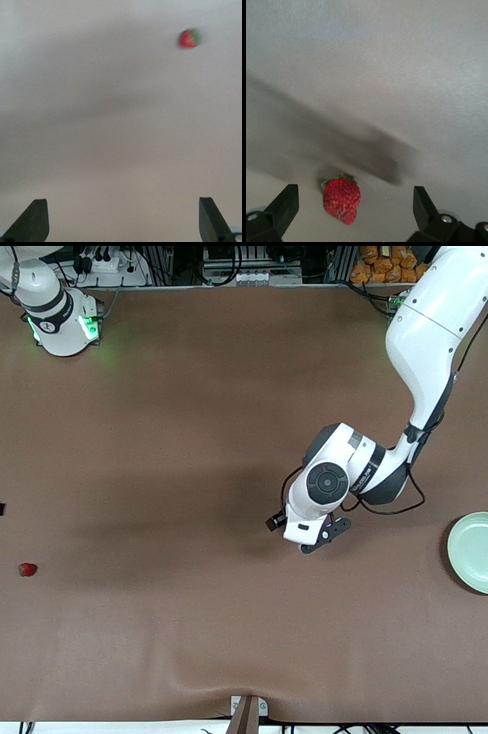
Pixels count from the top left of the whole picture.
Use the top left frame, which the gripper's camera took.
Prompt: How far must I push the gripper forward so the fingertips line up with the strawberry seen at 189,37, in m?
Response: 0.297 metres

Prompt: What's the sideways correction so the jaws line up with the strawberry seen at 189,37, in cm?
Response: right 9.8 centimetres

